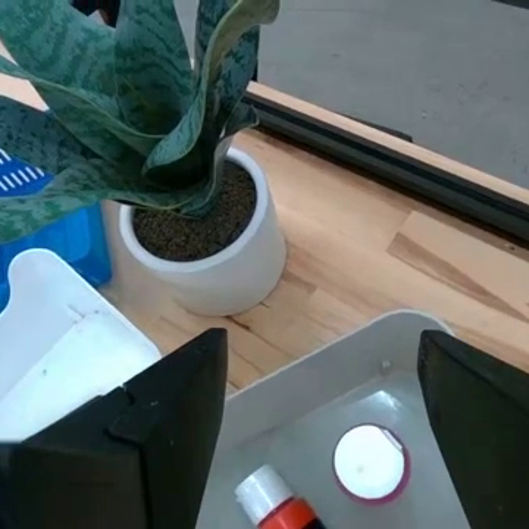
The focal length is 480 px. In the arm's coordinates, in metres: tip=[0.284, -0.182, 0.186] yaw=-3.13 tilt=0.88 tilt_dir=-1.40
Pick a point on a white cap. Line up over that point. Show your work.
White cap: pixel (369, 450)
Where the gripper would land: (350, 428)
Offset right in the image ≈ 0.007 m
Offset up in the image ≈ -0.009 m
Image right, in the arm's axes = (cos(yaw), sin(yaw)) = (cos(-3.13), sin(-3.13)) = (-1.000, -0.012)
Image up, in the arm's axes = (-sin(yaw), cos(yaw)) = (0.012, -1.000)
Move = offset right · image right + offset up · image up = 0.007 · (-1.000, -0.012) + (-0.009) · (0.012, -1.000) = (-0.007, 0.009) m
Goal = tip + move = (0.284, -0.182) + (-0.007, 0.009) = (0.277, -0.173) m
Distance to move = √((-0.007)² + 0.009²) = 0.011 m
Lined up before the move (within 0.02 m)? 0.011 < 0.02, so yes
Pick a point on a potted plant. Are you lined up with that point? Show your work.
Potted plant: pixel (143, 118)
Where the gripper would land: (350, 428)
Offset right in the image ≈ -0.086 m
Offset up in the image ≈ 0.136 m
Image right, in the arm's axes = (cos(yaw), sin(yaw)) = (cos(-3.13), sin(-3.13)) = (-1.000, -0.012)
Image up, in the arm's axes = (-sin(yaw), cos(yaw)) = (0.012, -1.000)
Move = offset right · image right + offset up · image up = -0.086 · (-1.000, -0.012) + 0.136 · (0.012, -1.000) = (0.088, -0.135) m
Goal = tip + move = (0.284, -0.182) + (0.088, -0.135) = (0.372, -0.317) m
Distance to move = √(0.088² + (-0.135)²) = 0.161 m
Lined up (within 0.02 m)? 0.161 ≥ 0.02, so no
